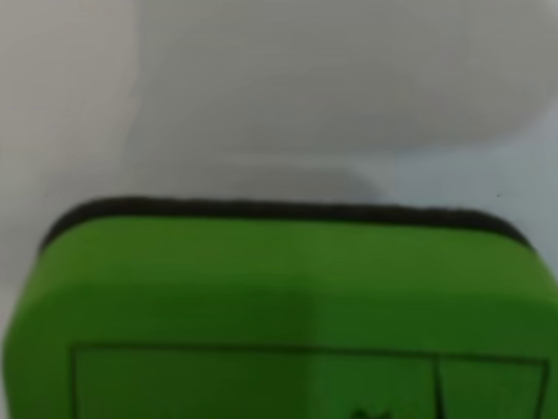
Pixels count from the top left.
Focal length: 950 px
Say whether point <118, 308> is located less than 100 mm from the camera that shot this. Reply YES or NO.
YES

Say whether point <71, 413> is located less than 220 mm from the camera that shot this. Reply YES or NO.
YES

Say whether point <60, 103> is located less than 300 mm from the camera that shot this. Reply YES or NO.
YES

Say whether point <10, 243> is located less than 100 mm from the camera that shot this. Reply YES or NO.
NO

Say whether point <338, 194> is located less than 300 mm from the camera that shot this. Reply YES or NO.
YES

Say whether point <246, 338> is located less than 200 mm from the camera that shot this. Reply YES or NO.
YES

